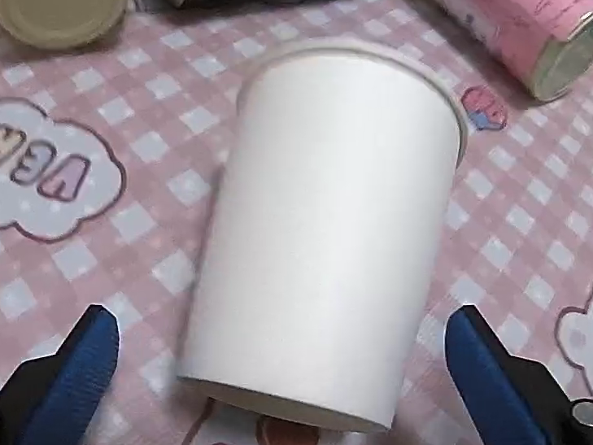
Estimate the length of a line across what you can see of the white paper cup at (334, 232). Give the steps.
Real size: about 5.7 cm
Endpoints: (215, 203), (435, 257)
Size in pixels = sqrt((435 - 215)^2 + (257 - 203)^2) = 227 px
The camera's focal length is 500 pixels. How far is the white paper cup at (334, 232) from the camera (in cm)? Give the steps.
Depth = focal length * real size / size in pixels = 500 * 5.7 / 227 = 12.6 cm
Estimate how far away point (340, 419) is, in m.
0.104
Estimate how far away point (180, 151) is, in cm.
18.6
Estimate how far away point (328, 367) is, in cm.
9.9
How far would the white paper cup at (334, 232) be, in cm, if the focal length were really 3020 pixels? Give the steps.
Depth = focal length * real size / size in pixels = 3020 * 5.7 / 227 = 75.8 cm
